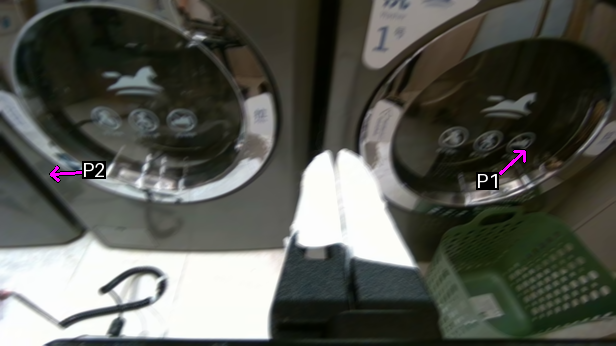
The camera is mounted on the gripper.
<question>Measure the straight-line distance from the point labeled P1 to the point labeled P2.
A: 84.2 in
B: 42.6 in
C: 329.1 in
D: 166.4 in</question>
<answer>B</answer>
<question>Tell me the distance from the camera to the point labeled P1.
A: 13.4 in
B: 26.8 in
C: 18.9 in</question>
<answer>B</answer>
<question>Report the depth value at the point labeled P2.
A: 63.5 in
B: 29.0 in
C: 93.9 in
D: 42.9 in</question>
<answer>B</answer>
